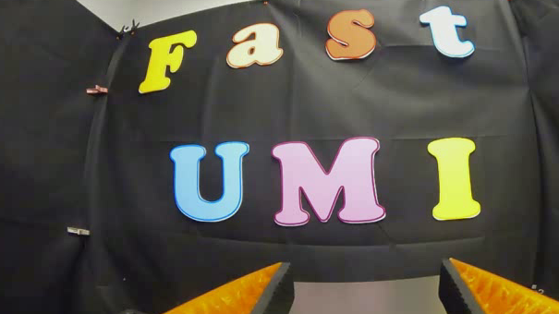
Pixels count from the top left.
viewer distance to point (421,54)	95 centimetres
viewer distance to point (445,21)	95 centimetres
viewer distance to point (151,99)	123 centimetres
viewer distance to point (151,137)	117 centimetres
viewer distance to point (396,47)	98 centimetres
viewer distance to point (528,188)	73 centimetres
